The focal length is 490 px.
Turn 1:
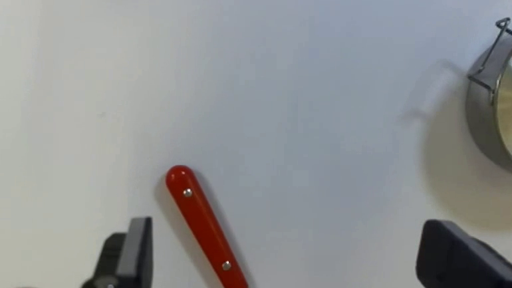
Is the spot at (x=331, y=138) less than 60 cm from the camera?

Yes.

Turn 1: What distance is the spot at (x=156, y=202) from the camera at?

28.7 cm.

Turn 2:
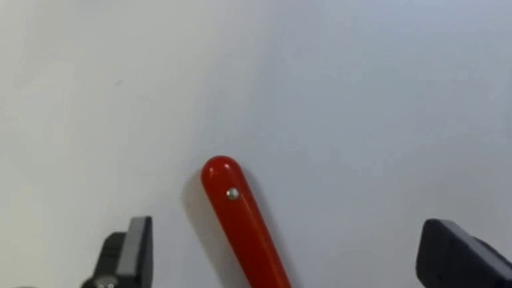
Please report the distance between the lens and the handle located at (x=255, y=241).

19.8 cm.

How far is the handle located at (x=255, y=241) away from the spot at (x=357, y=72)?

8.5 cm.

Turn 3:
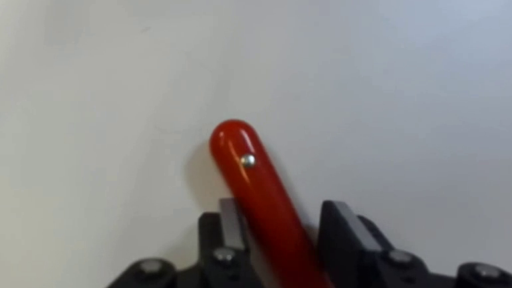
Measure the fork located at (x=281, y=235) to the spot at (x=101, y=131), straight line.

7.5 cm.

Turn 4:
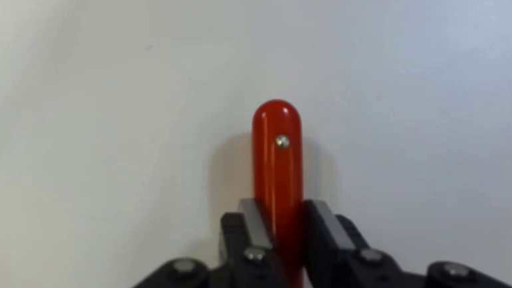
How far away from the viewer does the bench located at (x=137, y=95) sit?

18.9 cm.

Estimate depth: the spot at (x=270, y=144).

16.8 cm.

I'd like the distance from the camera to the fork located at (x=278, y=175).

16.6 cm.

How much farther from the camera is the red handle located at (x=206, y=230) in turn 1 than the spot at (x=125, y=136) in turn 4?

10.0 cm.

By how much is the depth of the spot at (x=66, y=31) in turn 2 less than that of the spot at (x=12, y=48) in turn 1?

6.2 cm.

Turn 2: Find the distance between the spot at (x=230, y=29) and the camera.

21.5 cm.

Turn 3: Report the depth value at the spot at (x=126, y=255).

16.5 cm.

